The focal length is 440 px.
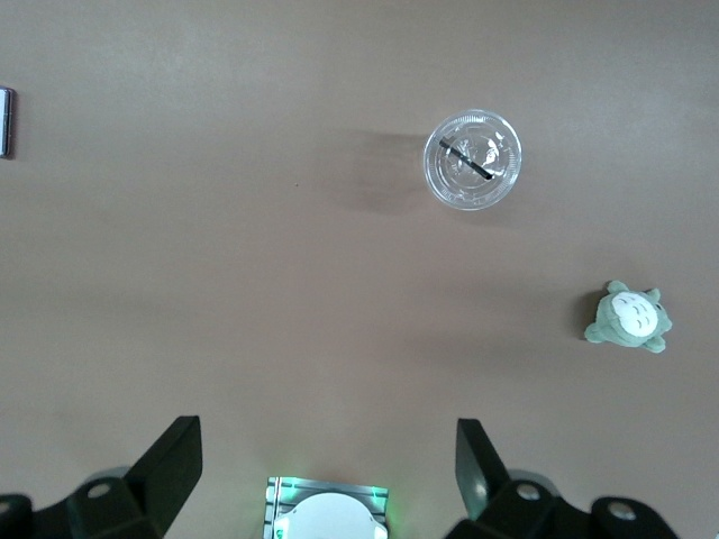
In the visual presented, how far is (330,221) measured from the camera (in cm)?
59.0

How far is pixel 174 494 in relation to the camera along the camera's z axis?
5.04 inches

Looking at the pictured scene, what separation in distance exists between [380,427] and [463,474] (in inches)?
22.24

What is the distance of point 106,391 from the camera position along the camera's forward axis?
2.145ft

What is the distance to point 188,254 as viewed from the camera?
1.966ft

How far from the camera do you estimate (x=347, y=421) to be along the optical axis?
67.3 centimetres

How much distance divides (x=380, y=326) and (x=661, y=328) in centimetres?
38.3

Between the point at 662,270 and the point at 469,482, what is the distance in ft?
2.062

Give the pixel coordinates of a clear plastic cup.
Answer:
(473, 161)

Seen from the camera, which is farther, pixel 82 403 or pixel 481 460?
pixel 82 403

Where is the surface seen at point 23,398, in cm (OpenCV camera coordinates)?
(-51.6, 19.3, 65.5)

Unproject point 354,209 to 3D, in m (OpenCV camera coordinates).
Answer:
(-0.011, -0.083, 0.586)

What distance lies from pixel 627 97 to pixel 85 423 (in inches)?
35.61

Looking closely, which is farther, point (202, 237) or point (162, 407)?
point (162, 407)

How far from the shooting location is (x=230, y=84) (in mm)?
542

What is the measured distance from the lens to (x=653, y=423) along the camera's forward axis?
0.681 metres

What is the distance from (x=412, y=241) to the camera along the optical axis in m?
0.599

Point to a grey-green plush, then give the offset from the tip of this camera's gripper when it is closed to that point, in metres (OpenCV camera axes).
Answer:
[629,317], offset (0.361, 0.000, 0.400)

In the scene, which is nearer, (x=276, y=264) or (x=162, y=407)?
(x=276, y=264)
